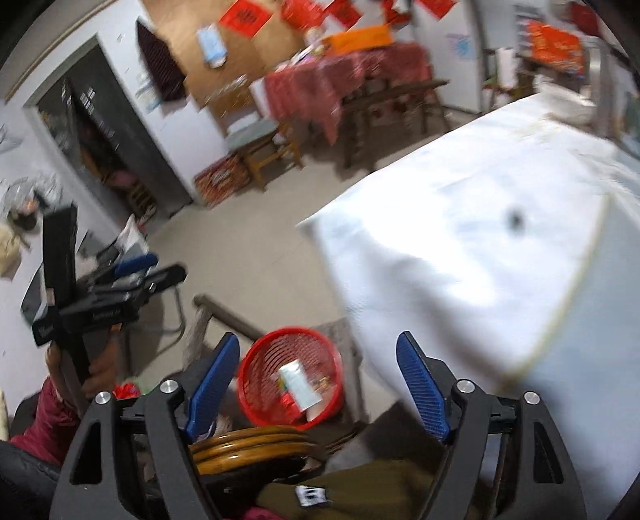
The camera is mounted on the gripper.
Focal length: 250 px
<question>Which one is less deep in the scene, pixel column 425, row 120 or pixel column 388, row 209?</question>
<answer>pixel column 388, row 209</answer>
<question>Which one is less deep in the scene, pixel column 139, row 354 or pixel column 400, row 87?</question>
<answer>pixel column 139, row 354</answer>
<question>Which one is less deep in the scene, pixel column 317, row 329 or pixel column 505, row 354?</question>
<answer>pixel column 505, row 354</answer>
